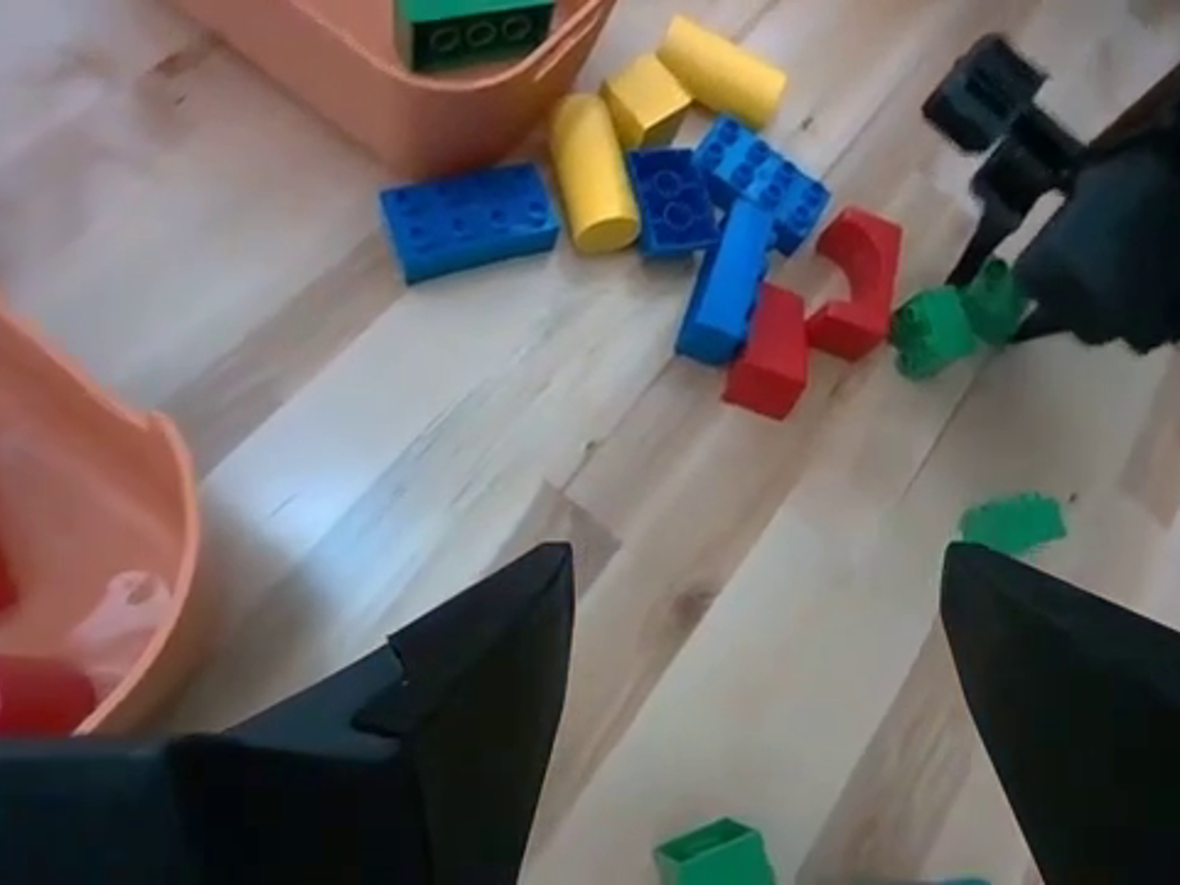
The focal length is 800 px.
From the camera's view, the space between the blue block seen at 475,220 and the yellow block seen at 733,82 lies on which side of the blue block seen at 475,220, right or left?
right
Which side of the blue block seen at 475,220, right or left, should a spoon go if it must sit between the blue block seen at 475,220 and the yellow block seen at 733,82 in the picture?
right
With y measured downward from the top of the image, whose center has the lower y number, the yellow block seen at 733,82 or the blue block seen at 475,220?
the yellow block
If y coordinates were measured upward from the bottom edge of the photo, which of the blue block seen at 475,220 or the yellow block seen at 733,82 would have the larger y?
the yellow block
